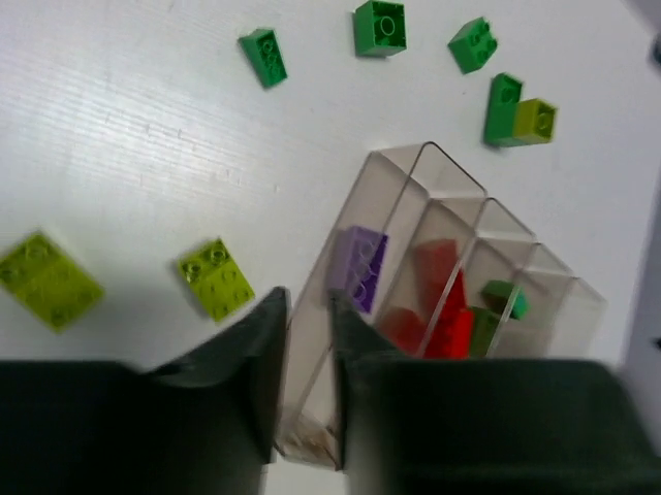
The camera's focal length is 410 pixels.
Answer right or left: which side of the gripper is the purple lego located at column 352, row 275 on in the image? right
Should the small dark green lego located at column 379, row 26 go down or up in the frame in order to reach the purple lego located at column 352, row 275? down
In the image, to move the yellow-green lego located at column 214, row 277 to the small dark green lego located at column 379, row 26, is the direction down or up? up
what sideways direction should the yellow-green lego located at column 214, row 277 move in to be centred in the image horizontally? right
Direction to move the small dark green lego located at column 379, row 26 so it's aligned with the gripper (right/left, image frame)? left
